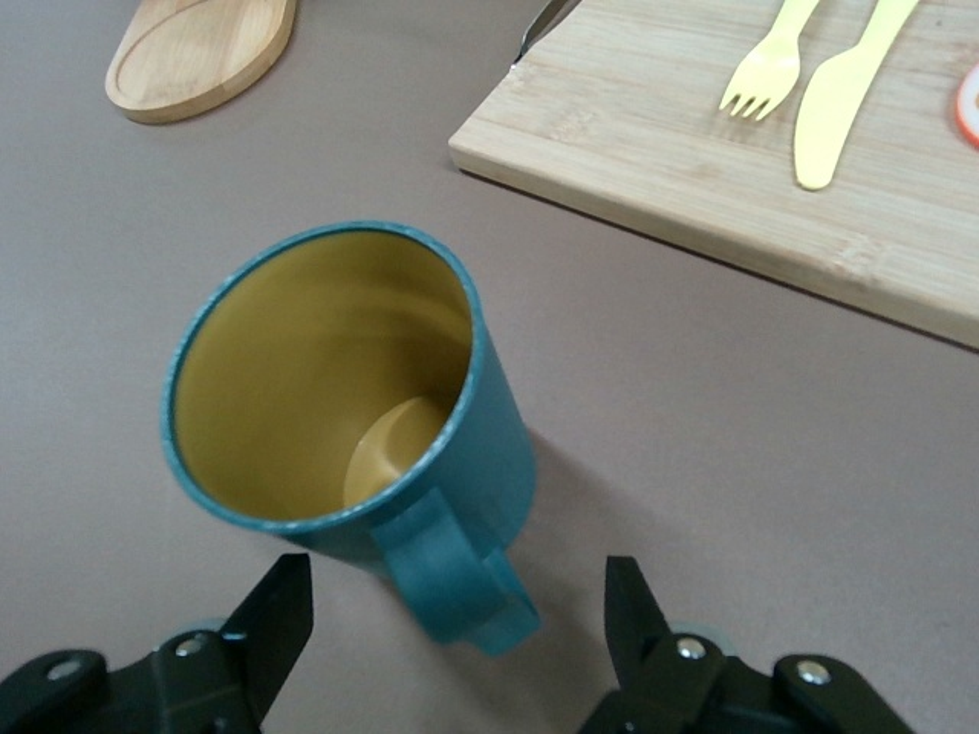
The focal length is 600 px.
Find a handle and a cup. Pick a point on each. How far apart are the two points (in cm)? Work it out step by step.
Handle: at (467, 597), depth ≈ 12.3 cm
Cup: at (341, 419), depth ≈ 22.1 cm
Difference across the image ≈ 5.9 cm
Depth difference = 22.1 - 12.3 = 9.8 cm
Total distance = √(difference across the image² + depth difference²) = √(5.9² + 9.8²) = 11.4 cm
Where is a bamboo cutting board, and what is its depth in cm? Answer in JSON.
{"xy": [603, 126], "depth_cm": 27.0}
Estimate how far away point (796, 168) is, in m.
0.23
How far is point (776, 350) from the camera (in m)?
0.22
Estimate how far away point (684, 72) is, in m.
0.27
